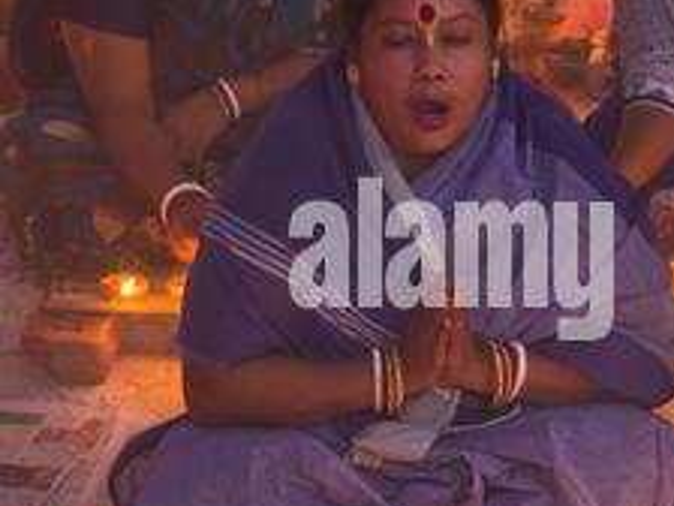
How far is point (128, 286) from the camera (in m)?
5.09
